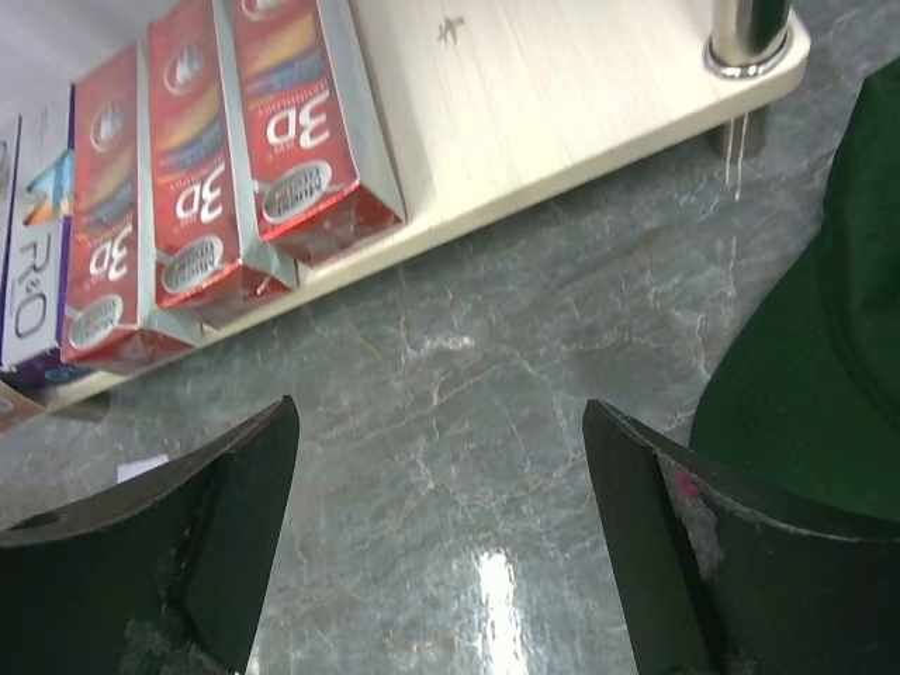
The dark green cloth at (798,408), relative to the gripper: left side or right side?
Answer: right
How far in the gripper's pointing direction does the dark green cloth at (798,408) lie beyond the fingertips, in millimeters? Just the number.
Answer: 30
